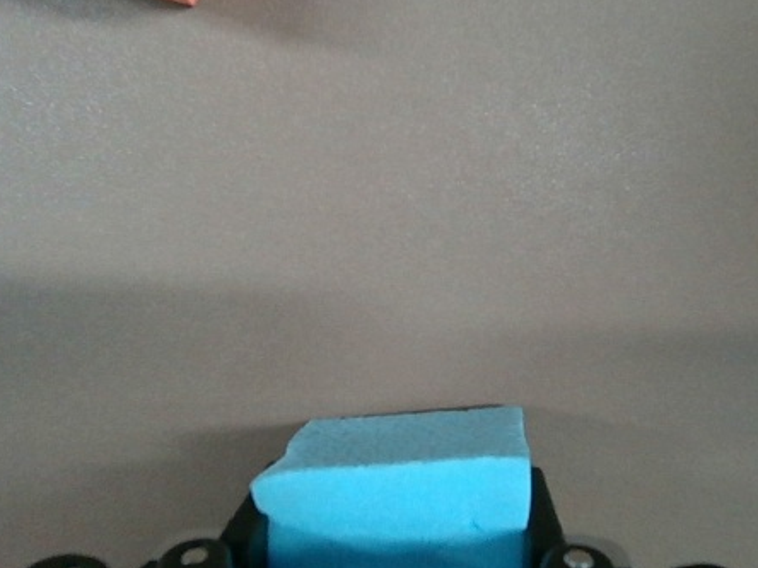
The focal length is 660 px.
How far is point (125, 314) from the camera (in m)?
0.18
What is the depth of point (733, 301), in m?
0.20
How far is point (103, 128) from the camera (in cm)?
17.2
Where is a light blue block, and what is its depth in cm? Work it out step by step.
Position in the image: (396, 514)
Opposite edges: (270, 539), (523, 539)
Span in pixels = 523 - 270 = 253 px
Physical span: about 4.8 cm
Distance from the camera = focal length * physical span / span in pixels = 660 * 4.8 / 253 = 12.5 cm
